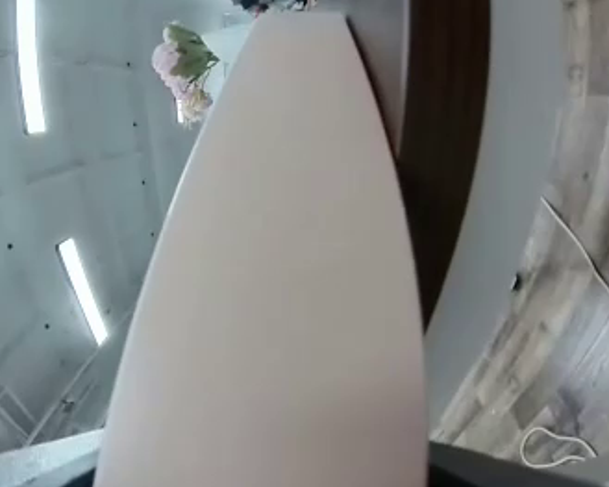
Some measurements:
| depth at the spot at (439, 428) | 1.19 metres. |
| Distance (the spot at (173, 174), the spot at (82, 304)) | 4.38 metres. |
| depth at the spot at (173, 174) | 5.91 metres. |
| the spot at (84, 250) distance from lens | 3.19 metres. |
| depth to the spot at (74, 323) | 2.90 metres. |
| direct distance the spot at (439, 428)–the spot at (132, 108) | 5.81 metres. |
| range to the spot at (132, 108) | 4.21 metres. |
